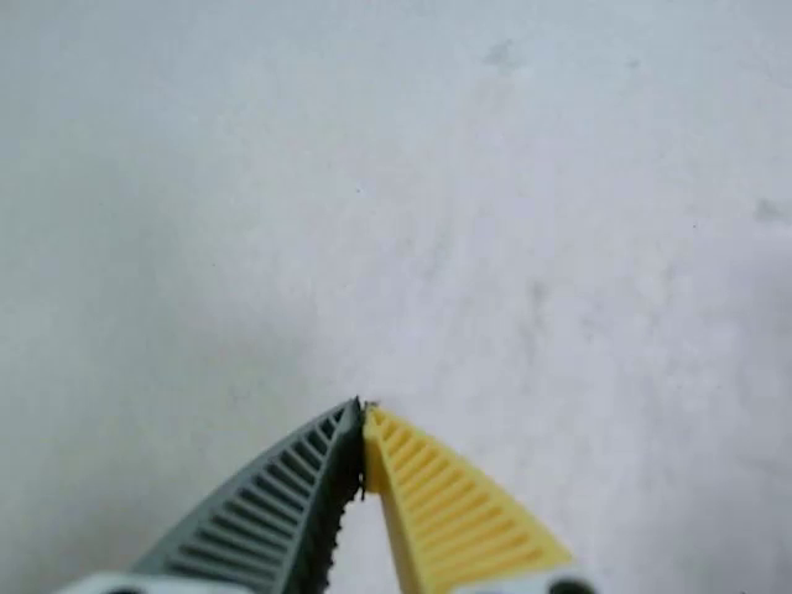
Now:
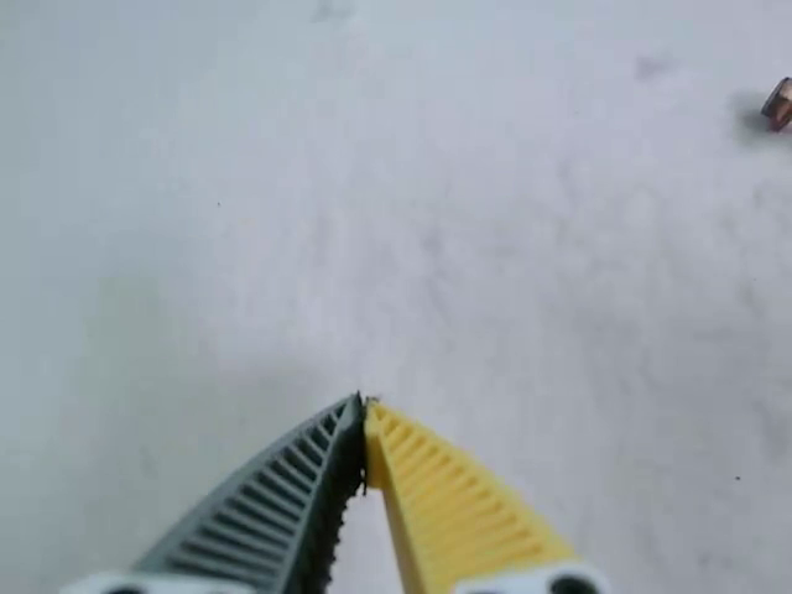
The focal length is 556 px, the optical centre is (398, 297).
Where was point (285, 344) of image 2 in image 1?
[381, 326]
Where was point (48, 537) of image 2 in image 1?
[127, 421]
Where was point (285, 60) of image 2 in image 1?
[448, 76]
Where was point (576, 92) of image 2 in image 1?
[697, 198]
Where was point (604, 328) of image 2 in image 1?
[664, 413]
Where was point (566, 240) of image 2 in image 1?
[652, 325]
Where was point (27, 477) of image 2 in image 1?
[122, 361]
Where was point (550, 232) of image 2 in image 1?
[640, 312]
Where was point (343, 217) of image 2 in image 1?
[462, 233]
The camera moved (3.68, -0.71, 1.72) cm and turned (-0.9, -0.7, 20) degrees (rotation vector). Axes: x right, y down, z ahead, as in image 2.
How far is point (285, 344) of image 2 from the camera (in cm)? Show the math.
In image 1: (381, 326)
Lens distortion: small
Corrected for the turn = (381, 326) rotated by (0.9, 0.7, -20) degrees = (397, 320)
Parallax in x = 397 - 285 = 112 px
Pixels from centre = 397 - 398 = -1 px
Depth = (focal length × move right - pixels from centre × move ahead) / parallax = (556 × 3.68 - (-1) × 1.72) / 112 = (2046.08 - (-1.72)) / 112 = 2047.8 / 112 = 18.3 cm
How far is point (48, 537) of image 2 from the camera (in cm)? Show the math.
In image 1: (127, 421)
Lens distortion: small
Corrected for the turn = (127, 421) rotated by (0.9, 0.7, -20) degrees = (193, 494)
Parallax in x = 193 - 48 = 145 px
Pixels from centre = 193 - 398 = -205 px
Depth = (focal length × move right - pixels from centre × move ahead) / parallax = (556 × 3.68 - (-205) × 1.72) / 145 = (2046.08 - (-352.6)) / 145 = 2398.68 / 145 = 16.5 cm
